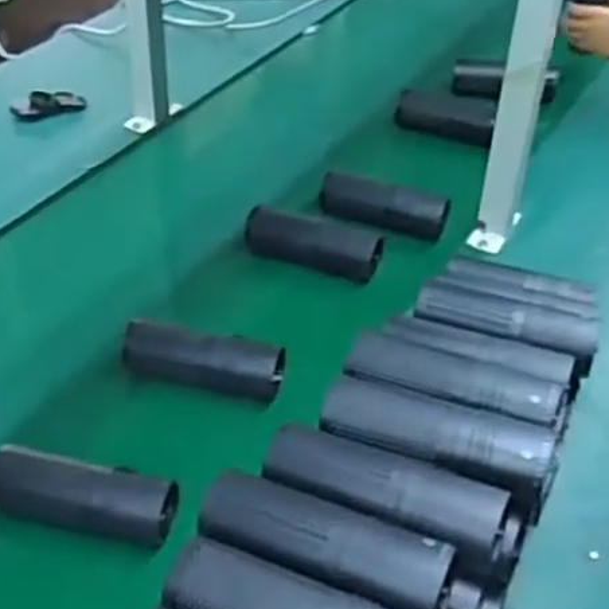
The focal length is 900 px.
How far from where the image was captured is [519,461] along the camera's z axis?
609 millimetres

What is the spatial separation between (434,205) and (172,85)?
1.844 ft

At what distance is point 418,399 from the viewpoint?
65.0cm

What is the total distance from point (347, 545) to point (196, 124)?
1022mm

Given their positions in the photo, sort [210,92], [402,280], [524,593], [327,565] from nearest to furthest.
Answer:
[327,565] → [524,593] → [402,280] → [210,92]

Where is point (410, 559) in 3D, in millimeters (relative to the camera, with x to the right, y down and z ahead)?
(65, 155, 551)

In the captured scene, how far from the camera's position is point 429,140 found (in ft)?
4.499

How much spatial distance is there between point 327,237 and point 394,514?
54.1 centimetres

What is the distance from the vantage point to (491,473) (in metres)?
0.614

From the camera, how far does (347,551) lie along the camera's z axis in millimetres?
562

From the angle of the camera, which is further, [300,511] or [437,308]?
[437,308]

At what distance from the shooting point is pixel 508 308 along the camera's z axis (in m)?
0.806

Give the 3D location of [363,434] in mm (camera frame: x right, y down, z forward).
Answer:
(42, 93, 644)

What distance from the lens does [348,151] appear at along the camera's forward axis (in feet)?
4.572

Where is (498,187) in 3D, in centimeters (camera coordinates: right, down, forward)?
(23.7, -14.3, 111.2)

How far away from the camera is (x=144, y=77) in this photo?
1319 millimetres

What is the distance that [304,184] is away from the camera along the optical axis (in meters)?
1.340

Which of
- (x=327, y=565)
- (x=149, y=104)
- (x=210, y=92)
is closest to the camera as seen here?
(x=327, y=565)

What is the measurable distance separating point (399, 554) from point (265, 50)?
48.09 inches

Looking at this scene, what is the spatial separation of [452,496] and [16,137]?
103.1cm

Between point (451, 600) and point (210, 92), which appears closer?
point (451, 600)

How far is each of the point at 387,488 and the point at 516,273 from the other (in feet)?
1.569

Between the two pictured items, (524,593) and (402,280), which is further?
(402,280)
